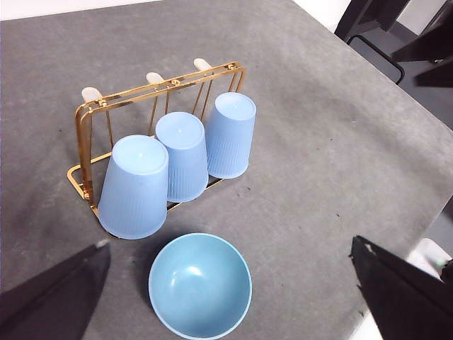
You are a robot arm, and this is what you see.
With the gripper at the image centre, which of its sides is less likely to bump the blue cup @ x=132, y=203, right or left?
Right
Sliding the blue cup straight sideways out of the frame, which way is the longer trip, left or right?
Right
